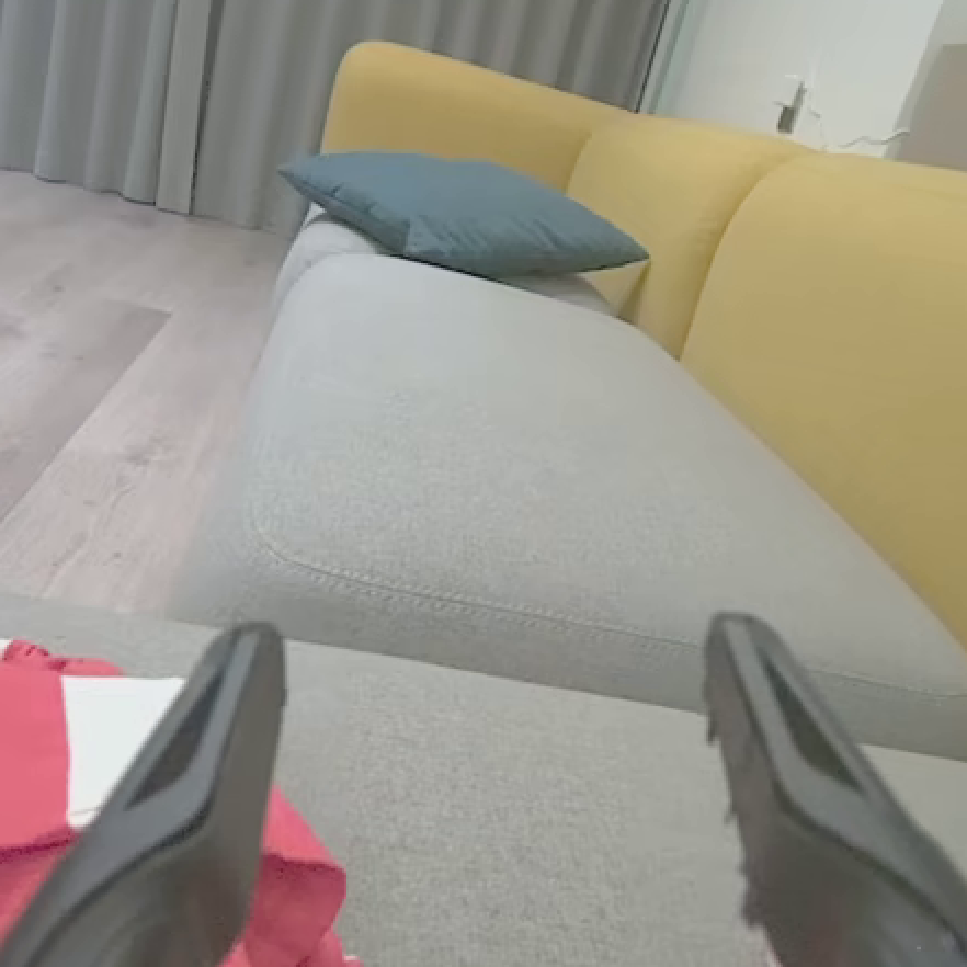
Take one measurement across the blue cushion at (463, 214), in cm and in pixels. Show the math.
Real size ≈ 65.1 cm
Endpoints: (281, 170), (647, 260)
Size in the image = √((647 - 281)² + (260 - 170)²) = 377 px
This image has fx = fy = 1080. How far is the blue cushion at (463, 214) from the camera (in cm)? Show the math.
Depth = focal length × real size / size in the image = 1080 × 65.1 / 377 = 186.5 cm
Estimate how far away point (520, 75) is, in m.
3.52
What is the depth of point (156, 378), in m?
1.92
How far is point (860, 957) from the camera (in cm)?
7.3
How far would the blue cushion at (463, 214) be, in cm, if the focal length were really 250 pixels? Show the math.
Depth = focal length × real size / size in the image = 250 × 65.1 / 377 = 43.2 cm
